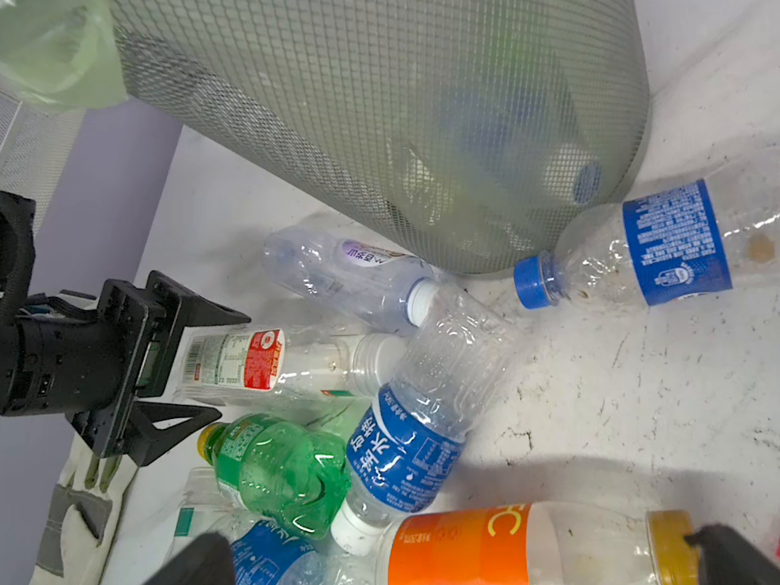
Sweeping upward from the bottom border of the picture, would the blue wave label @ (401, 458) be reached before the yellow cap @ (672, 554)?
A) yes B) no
B
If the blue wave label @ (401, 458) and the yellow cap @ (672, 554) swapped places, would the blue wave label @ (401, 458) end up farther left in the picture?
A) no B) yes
A
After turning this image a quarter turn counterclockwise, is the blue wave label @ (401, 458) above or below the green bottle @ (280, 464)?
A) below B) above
B
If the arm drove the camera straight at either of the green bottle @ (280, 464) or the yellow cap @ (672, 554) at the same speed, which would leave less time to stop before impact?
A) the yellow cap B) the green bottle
A
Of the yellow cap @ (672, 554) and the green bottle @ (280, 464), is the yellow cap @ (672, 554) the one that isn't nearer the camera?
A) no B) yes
A
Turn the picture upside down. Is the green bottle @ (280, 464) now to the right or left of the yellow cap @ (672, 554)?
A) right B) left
A
